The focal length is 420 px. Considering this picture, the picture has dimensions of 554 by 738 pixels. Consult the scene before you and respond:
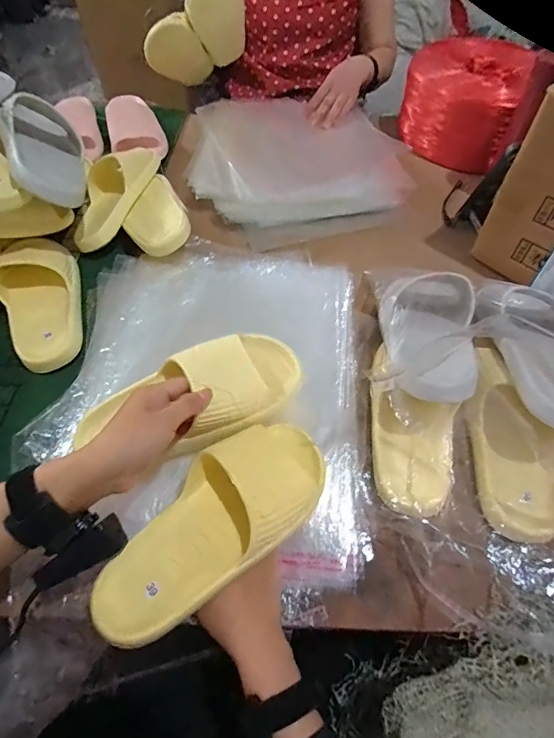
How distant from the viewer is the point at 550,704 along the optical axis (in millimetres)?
343

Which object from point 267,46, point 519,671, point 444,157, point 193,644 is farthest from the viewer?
point 267,46

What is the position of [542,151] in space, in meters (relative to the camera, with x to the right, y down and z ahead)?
(0.308, -0.253, 0.492)

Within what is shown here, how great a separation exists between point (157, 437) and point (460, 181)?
27.98 inches

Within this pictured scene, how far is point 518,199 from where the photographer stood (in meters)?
0.544

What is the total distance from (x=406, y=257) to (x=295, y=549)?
48.4cm

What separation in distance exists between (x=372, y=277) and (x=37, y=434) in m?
0.482

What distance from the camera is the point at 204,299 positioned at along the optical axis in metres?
0.582

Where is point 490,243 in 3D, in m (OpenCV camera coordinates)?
(0.305, -0.180, 0.607)

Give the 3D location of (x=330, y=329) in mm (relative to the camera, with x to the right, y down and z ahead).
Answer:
(68, -50, 539)

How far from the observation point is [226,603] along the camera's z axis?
382mm

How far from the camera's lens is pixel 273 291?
581mm

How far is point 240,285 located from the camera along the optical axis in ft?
1.944

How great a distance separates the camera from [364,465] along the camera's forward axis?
45.9 cm

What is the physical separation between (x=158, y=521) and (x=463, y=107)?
0.815 m

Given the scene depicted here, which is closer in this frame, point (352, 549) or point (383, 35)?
point (352, 549)

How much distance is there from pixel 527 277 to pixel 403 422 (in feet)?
1.022

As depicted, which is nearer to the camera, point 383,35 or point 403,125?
point 403,125

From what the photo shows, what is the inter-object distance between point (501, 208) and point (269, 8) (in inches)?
28.07

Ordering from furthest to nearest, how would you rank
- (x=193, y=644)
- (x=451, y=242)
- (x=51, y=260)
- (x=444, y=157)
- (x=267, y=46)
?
(x=267, y=46)
(x=444, y=157)
(x=451, y=242)
(x=51, y=260)
(x=193, y=644)

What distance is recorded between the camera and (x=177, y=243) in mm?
575

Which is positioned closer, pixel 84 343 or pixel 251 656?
pixel 251 656

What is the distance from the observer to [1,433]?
19.25 inches
